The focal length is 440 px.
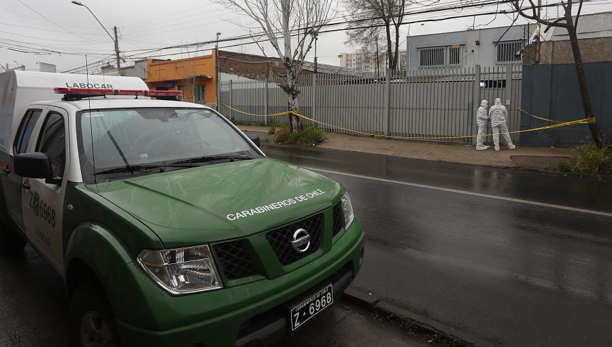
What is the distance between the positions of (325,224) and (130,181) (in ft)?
4.61

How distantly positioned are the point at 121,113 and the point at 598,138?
1213 cm

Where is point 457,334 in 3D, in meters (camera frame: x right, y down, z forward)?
(1.17, 1.24, 3.39)

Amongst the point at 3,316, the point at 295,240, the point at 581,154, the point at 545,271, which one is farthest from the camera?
the point at 581,154

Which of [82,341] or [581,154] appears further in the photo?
[581,154]

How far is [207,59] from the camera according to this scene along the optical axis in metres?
30.9

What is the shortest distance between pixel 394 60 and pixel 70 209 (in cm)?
3023

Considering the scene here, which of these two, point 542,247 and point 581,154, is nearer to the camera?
point 542,247

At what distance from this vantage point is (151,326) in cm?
220

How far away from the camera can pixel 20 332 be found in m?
3.58

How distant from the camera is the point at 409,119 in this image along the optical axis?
56.7 ft

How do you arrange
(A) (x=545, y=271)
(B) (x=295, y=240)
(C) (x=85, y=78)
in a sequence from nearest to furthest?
(B) (x=295, y=240) → (A) (x=545, y=271) → (C) (x=85, y=78)

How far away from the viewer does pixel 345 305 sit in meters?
3.99

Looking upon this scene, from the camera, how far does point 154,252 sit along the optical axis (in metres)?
2.33

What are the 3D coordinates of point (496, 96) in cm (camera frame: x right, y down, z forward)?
(654, -262, 1512)

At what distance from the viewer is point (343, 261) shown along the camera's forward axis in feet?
10.1

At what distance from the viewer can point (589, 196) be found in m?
8.39

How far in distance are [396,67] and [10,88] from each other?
90.2 ft

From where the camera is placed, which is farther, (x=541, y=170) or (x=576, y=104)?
(x=576, y=104)

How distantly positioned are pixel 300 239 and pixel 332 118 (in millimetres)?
17546

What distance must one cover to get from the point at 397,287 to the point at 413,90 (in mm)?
13937

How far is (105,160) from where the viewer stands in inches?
132

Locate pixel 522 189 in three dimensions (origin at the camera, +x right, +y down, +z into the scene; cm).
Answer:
(439, 32, 894)
